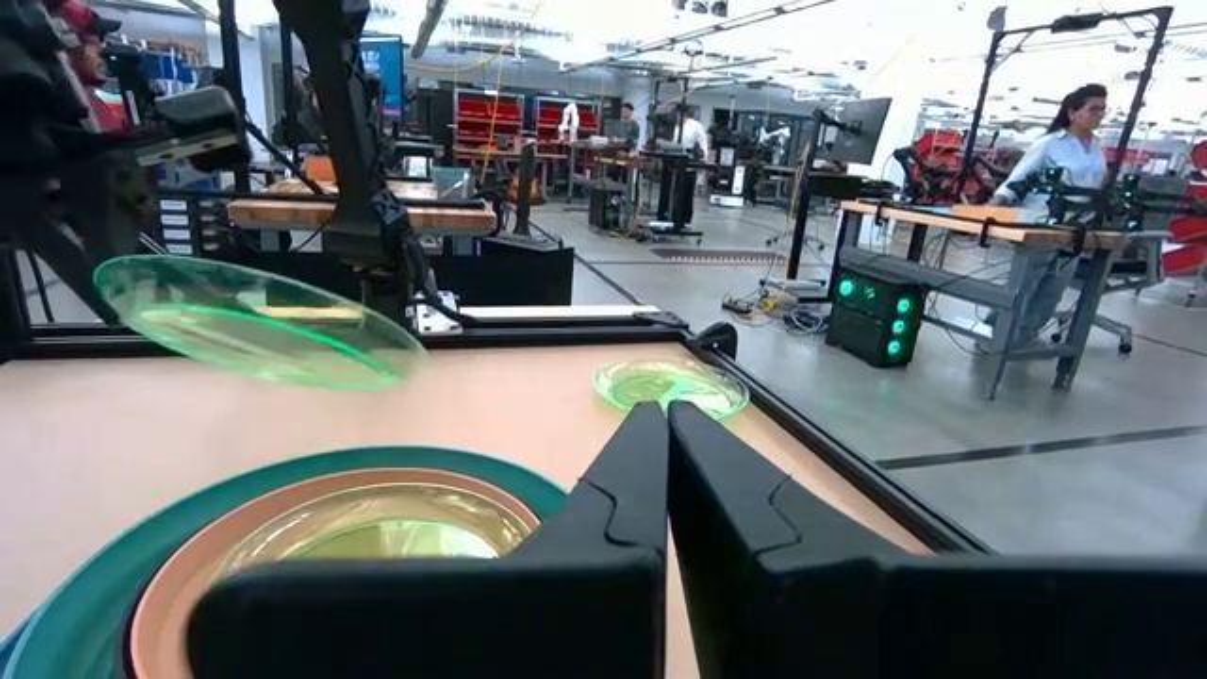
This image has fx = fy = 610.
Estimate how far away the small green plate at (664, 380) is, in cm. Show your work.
True size ≈ 16.9 cm
Edge pixels: (594, 382), (747, 392)
Size in pixels = √((747 - 594)² + (392 - 382)²) = 153 px
Depth = focal length · true size / size in pixels = 610 · 16.9 / 153 = 67.4 cm
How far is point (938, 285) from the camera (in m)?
3.293
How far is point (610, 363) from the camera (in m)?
0.754
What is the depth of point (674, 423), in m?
0.095
